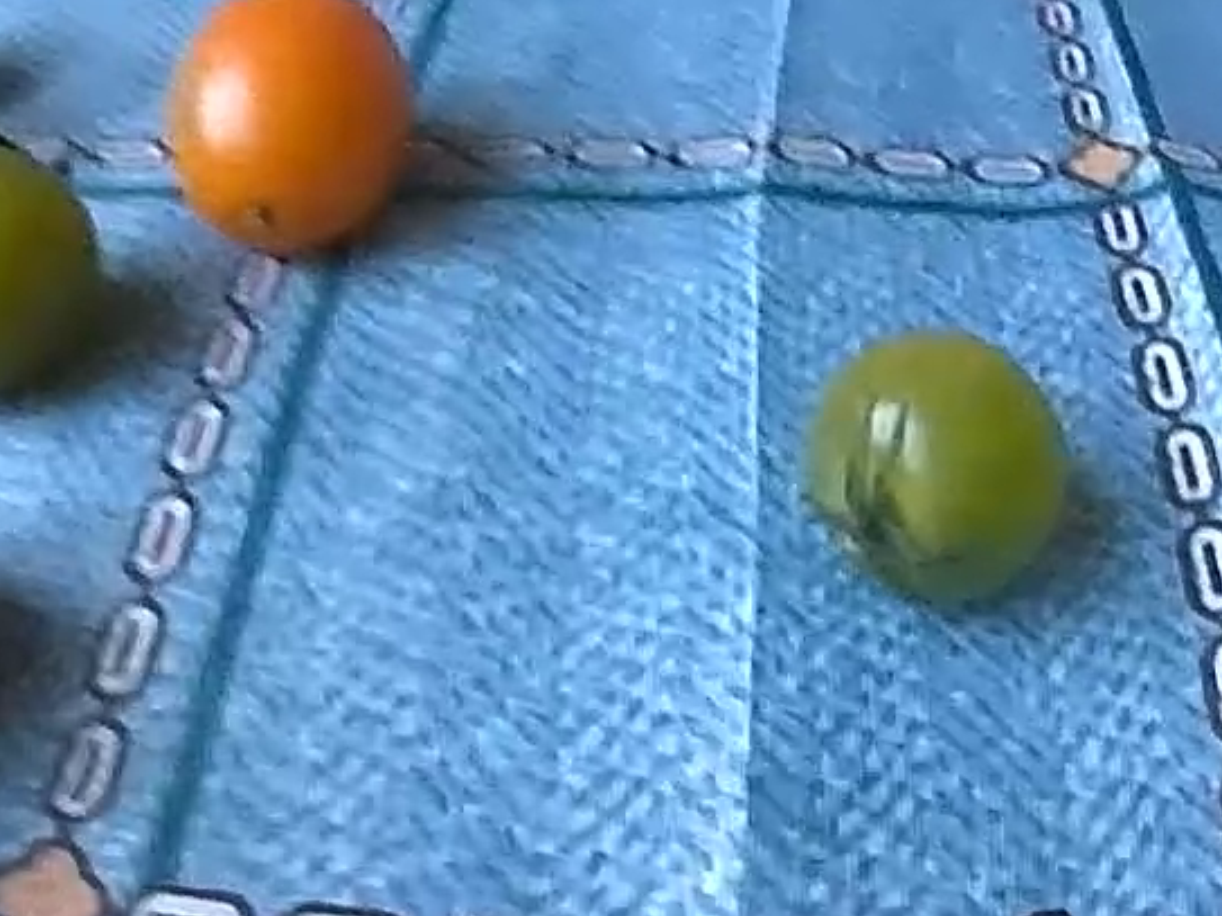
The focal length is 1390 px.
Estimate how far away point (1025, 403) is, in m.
0.137
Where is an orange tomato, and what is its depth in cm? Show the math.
Pixel: (284, 104)
Edge pixels: (167, 118), (410, 118)
Size in the image = 410 - 167 = 243 px
Actual size ≈ 3.4 cm
Distance = focal length * actual size / size in the image = 1390 * 3.4 / 243 = 19.4 cm
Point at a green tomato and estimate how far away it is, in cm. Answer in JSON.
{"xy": [935, 460], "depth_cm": 13.6}
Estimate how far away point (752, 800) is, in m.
0.135
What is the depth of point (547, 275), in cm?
19.3
